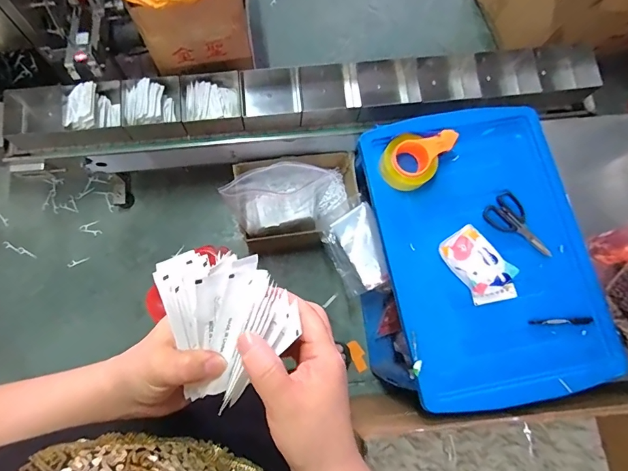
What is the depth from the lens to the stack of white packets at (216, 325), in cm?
27.9
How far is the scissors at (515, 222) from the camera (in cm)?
88.5
